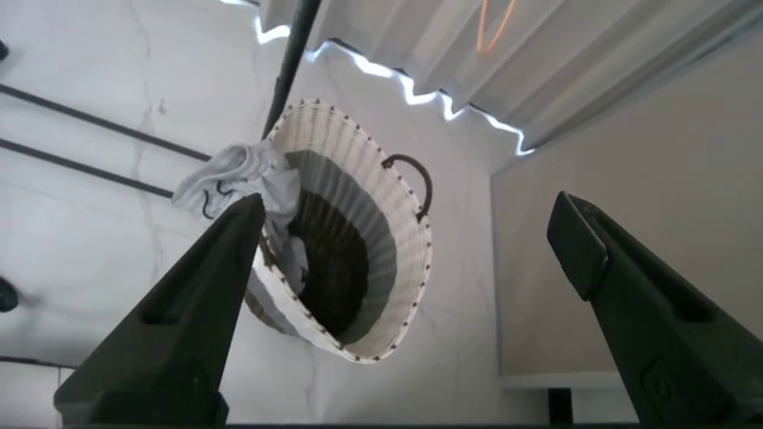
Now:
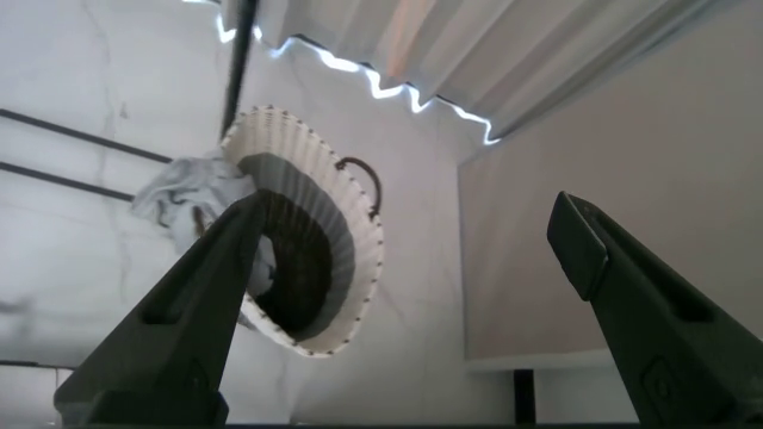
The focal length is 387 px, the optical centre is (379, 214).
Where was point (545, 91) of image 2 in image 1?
[583, 101]
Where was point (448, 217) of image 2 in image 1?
[481, 227]
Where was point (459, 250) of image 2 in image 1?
[491, 262]
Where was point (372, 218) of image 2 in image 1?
[420, 219]
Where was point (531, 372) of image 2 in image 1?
[568, 392]
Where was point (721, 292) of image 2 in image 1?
out of view
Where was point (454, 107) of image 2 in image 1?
[487, 117]
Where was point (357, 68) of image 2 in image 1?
[391, 74]
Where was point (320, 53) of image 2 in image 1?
[354, 57]
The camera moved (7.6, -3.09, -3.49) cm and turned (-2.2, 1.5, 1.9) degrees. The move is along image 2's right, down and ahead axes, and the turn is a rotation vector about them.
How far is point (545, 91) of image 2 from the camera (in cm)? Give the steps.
Same point in image 1: (583, 101)
Lens distortion: small
Without the rotation = (583, 101) rotated by (2.2, -1.5, -1.9) degrees = (569, 80)
Shift in x = 569 - 545 = 24 px
Pixels from centre = 569 - 379 = 190 px
Depth = (focal length * move right - pixels from centre * move ahead) / shift = (387 * 7.6 - 190 * (-3.49)) / 24 = (2941.2 - (-663.1)) / 24 = 3604.3 / 24 = 150.2 cm
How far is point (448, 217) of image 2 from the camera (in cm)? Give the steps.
Same point in image 1: (481, 227)
Lens distortion: small
Without the rotation = (481, 227) rotated by (2.2, -1.5, -1.9) degrees = (470, 209)
Shift in x = 470 - 448 = 22 px
Pixels from centre = 470 - 379 = 91 px
Depth = (focal length * move right - pixels from centre * move ahead) / shift = (387 * 7.6 - 91 * (-3.49)) / 22 = (2941.2 - (-317.59)) / 22 = 3258.79 / 22 = 148.1 cm
